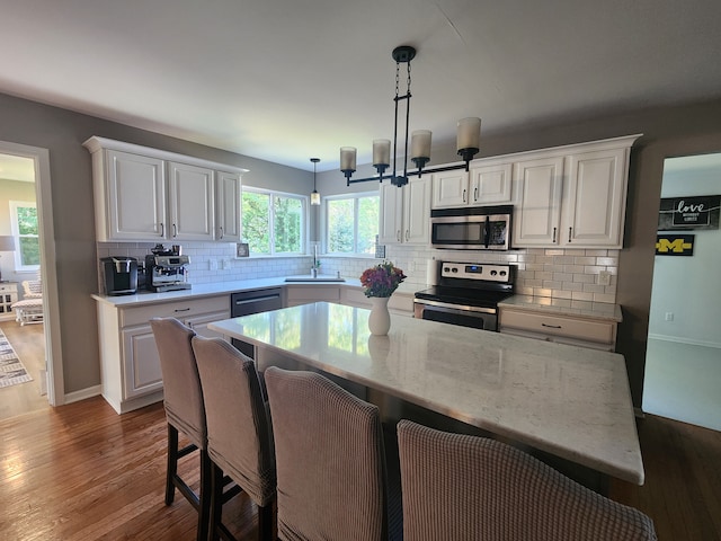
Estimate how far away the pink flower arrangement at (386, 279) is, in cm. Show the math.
Edge pixels: (359, 277), (406, 277)
True span ≈ 23.5 cm
Span in pixels = 406 - 359 = 47 px
Focal length ≈ 330 px
Distance from the camera = focal length × true span / span in pixels = 330 × 23.5 / 47 = 165.0 cm
